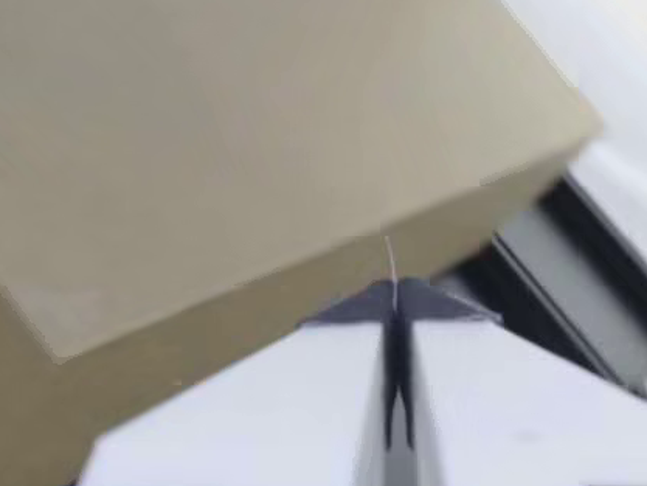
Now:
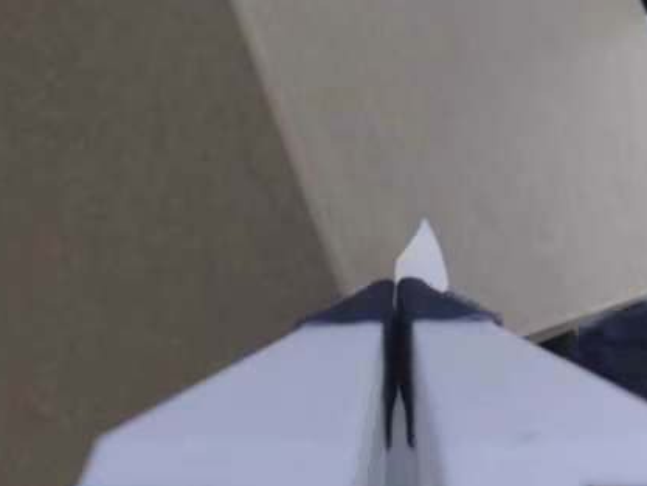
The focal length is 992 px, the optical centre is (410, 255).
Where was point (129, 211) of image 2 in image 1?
out of view
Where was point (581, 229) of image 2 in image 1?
[340, 163]
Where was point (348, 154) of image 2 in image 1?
[8, 183]
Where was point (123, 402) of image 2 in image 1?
out of view
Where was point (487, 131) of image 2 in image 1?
[199, 114]
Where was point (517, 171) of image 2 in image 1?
[243, 137]
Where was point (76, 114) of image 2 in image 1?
out of view
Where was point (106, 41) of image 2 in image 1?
out of view
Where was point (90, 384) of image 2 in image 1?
out of view
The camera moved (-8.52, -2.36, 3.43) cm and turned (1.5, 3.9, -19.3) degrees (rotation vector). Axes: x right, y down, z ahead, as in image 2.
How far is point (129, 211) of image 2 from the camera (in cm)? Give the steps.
Match in image 1: out of view, so can't triangulate
Depth: about 18.6 cm
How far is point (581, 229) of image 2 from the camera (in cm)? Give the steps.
Match in image 1: (340, 163)
Lens distortion: small
Without the rotation = (340, 163) rotated by (-1.5, -3.9, 19.3) degrees = (303, 159)
Parallax in x = 303 - 581 = -278 px
Pixels from centre = 303 - 410 = -107 px
Depth = (focal length * move right - pixels from centre * move ahead) / parallax = (992 * (-8.52) - (-107) * 3.43) / (-278) = (-8451.84 - (-367.01)) / (-278) = -8084.83 / (-278) = 29.1 cm
